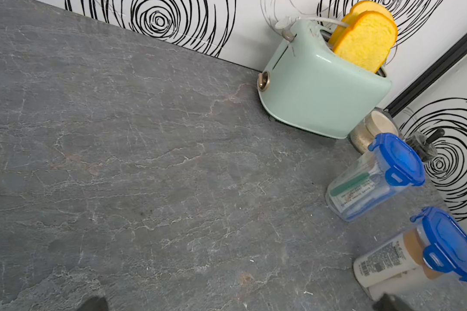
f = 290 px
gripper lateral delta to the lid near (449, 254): right: 9.9 inches
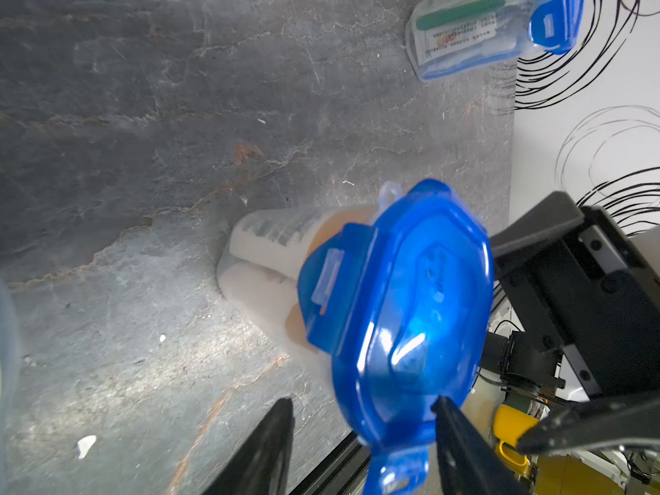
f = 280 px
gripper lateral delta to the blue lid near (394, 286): right: 0.4 inches
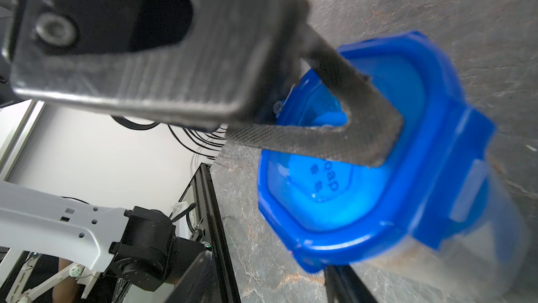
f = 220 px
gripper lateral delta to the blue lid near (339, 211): right: 0.8 inches
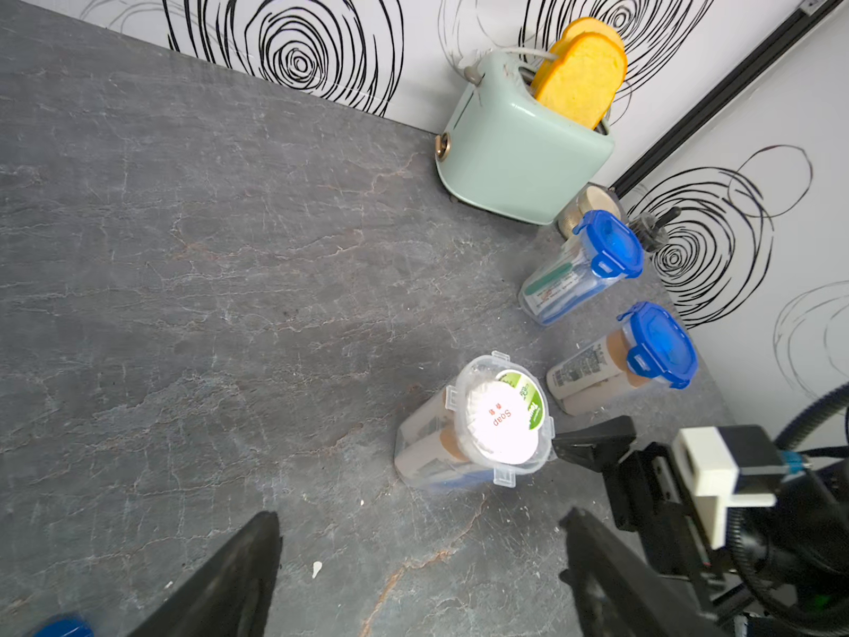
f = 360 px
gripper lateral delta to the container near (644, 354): right: 8.8 inches
